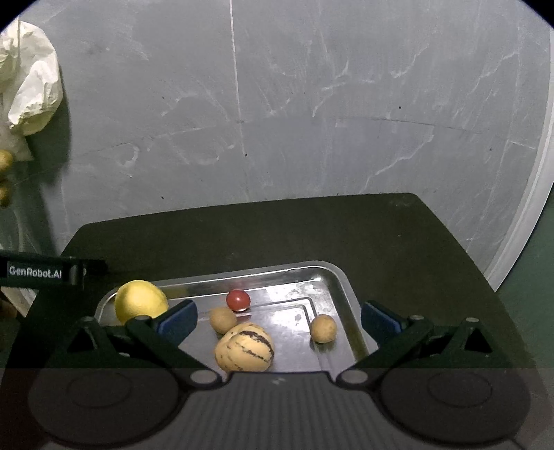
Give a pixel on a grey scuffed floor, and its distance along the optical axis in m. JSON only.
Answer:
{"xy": [311, 103], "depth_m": 0.348}

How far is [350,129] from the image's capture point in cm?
37.8

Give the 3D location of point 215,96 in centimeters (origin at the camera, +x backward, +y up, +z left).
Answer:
(-32.8, 20.9, 9.4)

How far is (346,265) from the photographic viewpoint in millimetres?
314

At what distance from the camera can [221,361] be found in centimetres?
18.9

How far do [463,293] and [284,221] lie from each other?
0.913ft

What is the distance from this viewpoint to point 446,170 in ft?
1.421

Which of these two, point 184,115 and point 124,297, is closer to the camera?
point 124,297

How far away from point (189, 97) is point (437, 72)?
1.345 feet

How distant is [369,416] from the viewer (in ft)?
0.130

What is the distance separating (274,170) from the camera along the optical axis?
41.2cm

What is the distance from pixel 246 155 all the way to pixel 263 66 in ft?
0.476

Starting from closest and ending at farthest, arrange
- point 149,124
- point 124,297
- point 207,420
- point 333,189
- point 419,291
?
point 207,420
point 124,297
point 419,291
point 149,124
point 333,189

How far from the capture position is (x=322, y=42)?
0.942 ft

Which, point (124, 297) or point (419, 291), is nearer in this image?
point (124, 297)

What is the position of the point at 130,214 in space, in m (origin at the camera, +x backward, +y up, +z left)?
(-0.431, 0.046, 0.285)

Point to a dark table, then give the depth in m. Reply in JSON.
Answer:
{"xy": [262, 235], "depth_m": 0.366}

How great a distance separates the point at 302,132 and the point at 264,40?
157 millimetres

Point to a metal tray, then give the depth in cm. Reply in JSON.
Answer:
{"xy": [332, 277], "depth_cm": 28.6}

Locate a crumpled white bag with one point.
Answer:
(31, 90)

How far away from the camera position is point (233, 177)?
1.355 feet
